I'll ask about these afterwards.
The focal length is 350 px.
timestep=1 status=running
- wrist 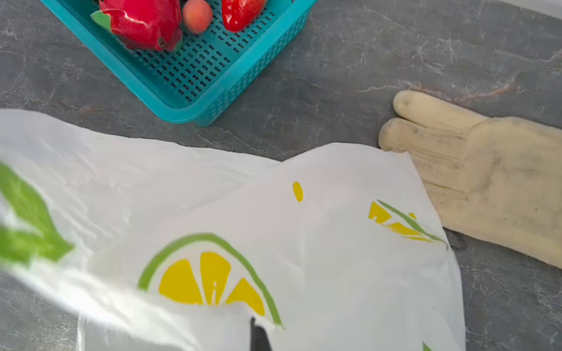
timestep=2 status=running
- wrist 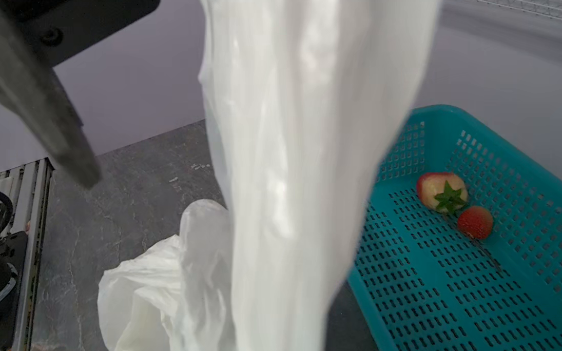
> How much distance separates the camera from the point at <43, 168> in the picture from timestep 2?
68.1 cm.
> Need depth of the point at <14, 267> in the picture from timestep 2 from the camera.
49.3 cm.
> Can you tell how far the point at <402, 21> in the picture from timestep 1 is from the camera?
45.8 cm.
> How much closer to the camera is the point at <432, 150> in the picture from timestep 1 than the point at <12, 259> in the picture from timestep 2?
11.0 cm.
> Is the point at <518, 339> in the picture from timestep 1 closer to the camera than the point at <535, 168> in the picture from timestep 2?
Yes.
